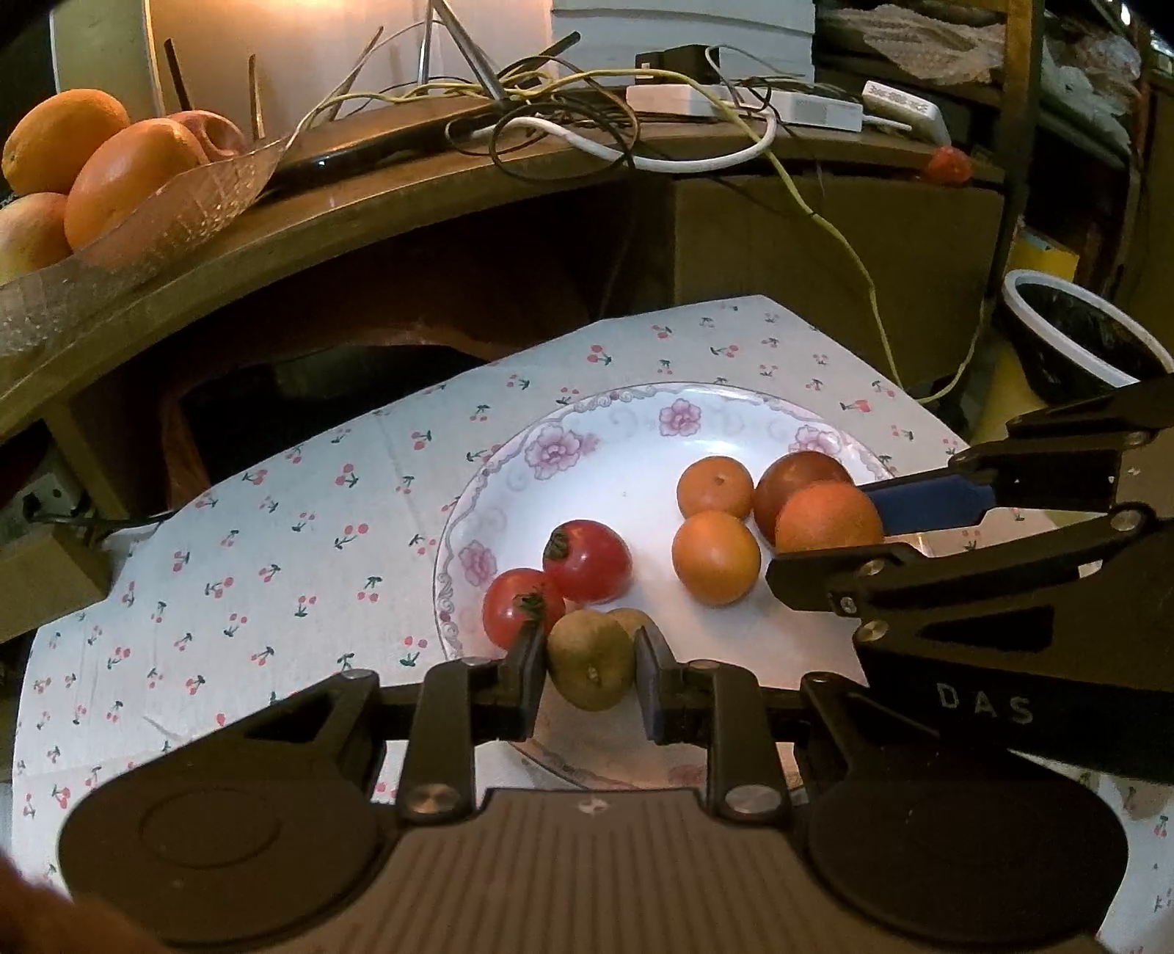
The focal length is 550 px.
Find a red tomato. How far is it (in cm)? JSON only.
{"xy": [585, 558], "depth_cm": 17.8}
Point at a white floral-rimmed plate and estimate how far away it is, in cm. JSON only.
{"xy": [609, 455], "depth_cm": 23.7}
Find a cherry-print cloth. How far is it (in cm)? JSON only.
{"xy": [295, 574], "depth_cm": 22.6}
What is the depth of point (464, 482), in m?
0.256
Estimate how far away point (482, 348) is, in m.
0.335
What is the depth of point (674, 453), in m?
0.241
